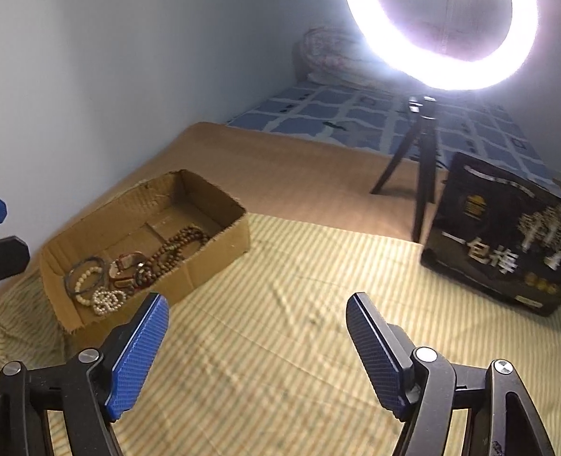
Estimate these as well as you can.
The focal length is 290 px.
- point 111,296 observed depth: 310 mm
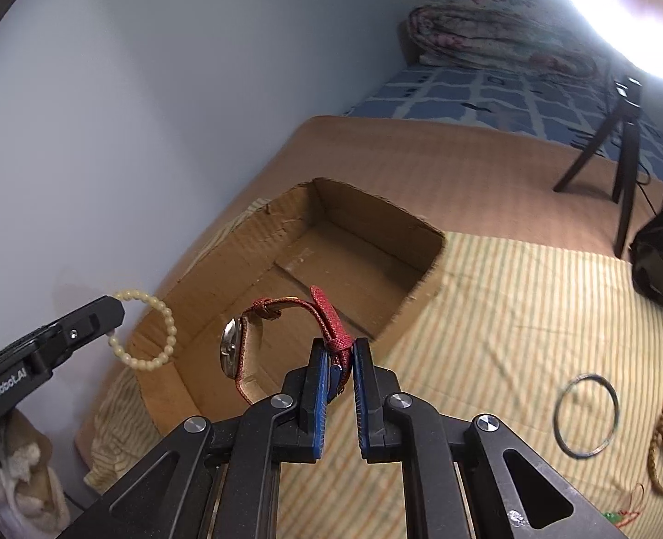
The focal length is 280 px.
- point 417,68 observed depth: 804 mm
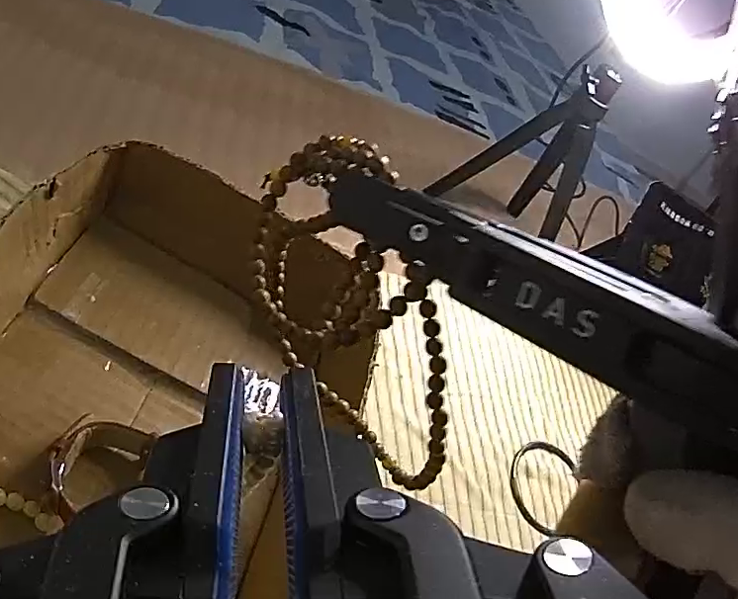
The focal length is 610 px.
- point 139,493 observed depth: 79 mm
